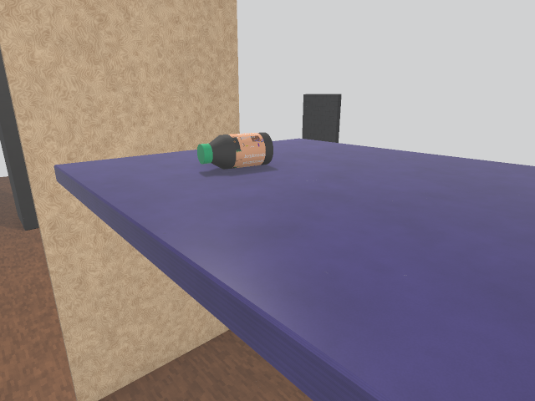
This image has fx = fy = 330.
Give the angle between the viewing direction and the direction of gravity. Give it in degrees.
73
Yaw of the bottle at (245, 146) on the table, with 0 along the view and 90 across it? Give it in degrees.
58
